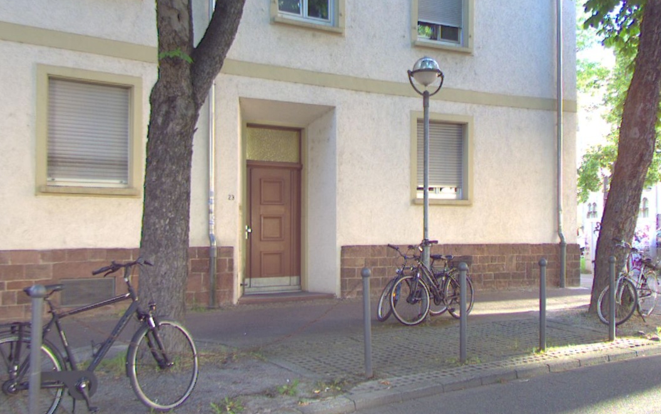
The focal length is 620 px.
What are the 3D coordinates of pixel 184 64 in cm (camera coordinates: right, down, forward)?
(-142, -133, 606)

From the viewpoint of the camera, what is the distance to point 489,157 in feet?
42.6

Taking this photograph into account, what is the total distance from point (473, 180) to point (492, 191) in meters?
0.49

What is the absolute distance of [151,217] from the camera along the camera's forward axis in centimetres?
620

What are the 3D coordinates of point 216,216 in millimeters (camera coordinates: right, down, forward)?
(-1881, 159, 10285)

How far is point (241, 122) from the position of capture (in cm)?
1096

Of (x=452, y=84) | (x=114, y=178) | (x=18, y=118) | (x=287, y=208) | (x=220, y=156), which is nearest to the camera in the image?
(x=18, y=118)

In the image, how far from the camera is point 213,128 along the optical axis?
10212 millimetres

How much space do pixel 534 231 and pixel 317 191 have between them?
196 inches

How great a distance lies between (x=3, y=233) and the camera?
8512mm

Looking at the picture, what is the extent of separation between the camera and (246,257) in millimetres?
11219

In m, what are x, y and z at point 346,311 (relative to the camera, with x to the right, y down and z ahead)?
(0.26, 1.57, 9.69)

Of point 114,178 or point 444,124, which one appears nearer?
point 114,178

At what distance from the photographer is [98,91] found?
9.45 meters

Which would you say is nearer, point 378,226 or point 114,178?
point 114,178

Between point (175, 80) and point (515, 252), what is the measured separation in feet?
29.8

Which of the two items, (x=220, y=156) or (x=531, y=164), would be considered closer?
(x=220, y=156)

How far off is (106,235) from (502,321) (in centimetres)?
597

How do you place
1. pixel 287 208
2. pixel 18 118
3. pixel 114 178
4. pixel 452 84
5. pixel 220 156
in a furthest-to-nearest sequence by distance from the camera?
pixel 452 84
pixel 287 208
pixel 220 156
pixel 114 178
pixel 18 118

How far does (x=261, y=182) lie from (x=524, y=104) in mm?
5938

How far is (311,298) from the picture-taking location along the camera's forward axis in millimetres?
10973

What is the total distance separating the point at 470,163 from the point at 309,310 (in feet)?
16.4

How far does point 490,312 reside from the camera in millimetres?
9872
